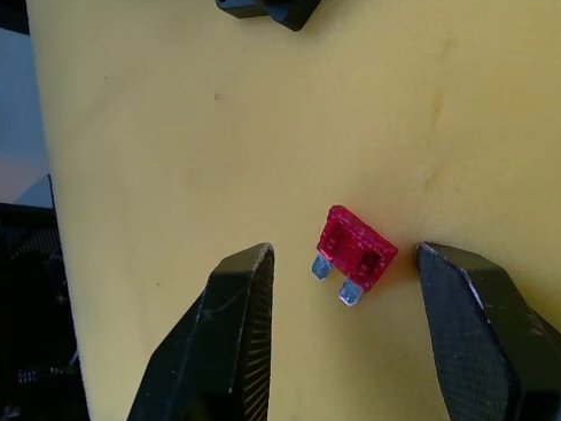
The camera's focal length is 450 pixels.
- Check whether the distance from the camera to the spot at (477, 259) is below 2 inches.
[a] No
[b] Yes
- a
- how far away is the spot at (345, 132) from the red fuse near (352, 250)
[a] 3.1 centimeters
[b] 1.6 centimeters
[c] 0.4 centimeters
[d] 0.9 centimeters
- a
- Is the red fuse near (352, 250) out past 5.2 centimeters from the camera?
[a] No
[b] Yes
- b
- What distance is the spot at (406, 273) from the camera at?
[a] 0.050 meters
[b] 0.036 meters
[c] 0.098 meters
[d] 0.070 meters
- c
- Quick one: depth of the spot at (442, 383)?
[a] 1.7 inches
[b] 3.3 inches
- b
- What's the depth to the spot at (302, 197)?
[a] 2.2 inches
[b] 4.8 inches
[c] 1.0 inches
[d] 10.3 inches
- b
